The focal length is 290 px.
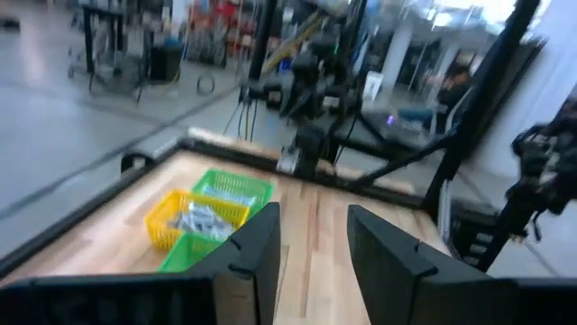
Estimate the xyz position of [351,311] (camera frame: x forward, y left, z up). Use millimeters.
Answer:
(516, -107, -258)

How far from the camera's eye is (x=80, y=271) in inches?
17.66

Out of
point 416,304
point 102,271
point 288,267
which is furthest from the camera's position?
point 288,267

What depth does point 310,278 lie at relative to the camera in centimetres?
56.5

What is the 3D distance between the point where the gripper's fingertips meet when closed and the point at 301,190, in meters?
0.77

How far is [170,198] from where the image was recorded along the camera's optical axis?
0.59 metres

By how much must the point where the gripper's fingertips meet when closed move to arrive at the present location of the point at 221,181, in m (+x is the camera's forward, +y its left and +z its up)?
(0.626, 0.185, -0.022)

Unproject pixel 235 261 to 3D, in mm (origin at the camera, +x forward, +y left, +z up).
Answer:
(64, 12, -21)

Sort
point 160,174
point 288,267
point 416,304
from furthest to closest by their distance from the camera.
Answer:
point 160,174, point 288,267, point 416,304

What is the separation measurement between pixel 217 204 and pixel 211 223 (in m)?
0.06

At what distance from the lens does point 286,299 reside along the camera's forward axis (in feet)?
1.66

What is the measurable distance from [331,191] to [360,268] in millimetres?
830

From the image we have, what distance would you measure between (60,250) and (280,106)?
475mm

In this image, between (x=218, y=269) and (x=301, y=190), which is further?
(x=301, y=190)

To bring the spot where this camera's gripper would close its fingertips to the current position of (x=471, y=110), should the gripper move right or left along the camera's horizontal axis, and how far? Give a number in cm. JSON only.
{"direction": "right", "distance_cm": 49.5}

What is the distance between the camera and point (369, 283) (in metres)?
0.09

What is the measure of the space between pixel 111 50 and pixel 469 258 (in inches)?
165.92

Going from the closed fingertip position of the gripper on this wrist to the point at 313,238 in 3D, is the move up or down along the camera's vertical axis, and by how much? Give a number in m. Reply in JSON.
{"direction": "down", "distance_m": 0.152}

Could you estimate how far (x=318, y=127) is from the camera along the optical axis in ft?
2.61

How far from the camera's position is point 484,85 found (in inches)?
30.60

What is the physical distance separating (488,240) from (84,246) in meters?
1.14

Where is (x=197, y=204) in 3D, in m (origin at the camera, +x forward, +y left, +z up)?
(0.608, 0.194, -0.081)

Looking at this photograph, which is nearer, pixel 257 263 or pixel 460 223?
pixel 257 263

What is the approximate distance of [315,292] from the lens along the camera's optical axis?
536 millimetres

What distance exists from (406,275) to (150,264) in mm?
520

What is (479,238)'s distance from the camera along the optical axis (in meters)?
0.98

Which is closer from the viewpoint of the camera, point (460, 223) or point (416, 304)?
point (416, 304)
